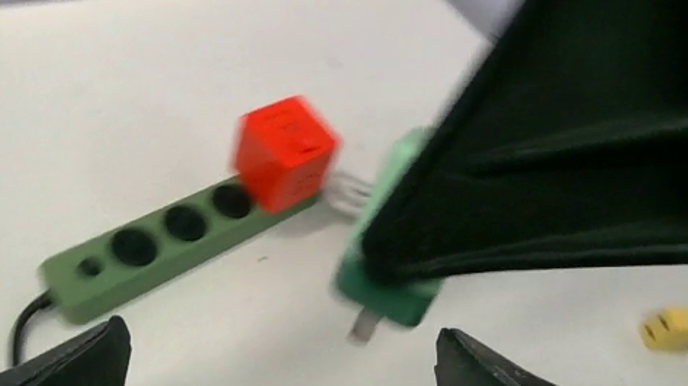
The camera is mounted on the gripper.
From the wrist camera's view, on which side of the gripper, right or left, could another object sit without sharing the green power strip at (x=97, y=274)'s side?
right
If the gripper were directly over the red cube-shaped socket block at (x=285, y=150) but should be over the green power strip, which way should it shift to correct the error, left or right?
left
